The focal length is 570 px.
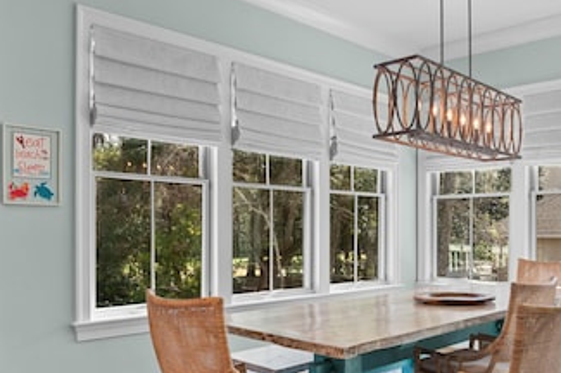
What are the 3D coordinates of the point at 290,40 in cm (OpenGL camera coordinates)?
(10, 125, -503)

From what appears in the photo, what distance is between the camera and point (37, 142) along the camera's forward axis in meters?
3.55

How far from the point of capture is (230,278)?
14.5 feet

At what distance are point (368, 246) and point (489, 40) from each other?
2357 millimetres

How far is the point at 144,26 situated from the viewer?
4042mm

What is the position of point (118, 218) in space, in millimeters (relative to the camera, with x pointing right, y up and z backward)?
(-1097, -226, -3955)

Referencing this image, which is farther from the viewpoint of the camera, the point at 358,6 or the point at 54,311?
the point at 358,6

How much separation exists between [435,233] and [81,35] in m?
4.10

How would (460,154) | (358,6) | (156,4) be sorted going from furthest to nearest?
1. (358,6)
2. (156,4)
3. (460,154)

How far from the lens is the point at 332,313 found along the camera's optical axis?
3.16 metres

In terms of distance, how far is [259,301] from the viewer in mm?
4578

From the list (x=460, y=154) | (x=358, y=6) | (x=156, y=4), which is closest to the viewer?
(x=460, y=154)

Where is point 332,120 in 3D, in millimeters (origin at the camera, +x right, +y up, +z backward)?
(486, 603, -5300)

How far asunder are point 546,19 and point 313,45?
83.9 inches

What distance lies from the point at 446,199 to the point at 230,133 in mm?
2786

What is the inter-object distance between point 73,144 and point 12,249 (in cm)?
74

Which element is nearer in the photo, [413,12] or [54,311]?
[54,311]

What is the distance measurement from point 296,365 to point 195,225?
68.4 inches

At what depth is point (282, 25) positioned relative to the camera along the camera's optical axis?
16.3 feet

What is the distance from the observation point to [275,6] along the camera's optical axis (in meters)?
4.86

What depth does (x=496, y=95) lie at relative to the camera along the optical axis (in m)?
3.85

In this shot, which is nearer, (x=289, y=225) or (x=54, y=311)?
(x=54, y=311)

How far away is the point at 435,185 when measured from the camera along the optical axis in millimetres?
6215
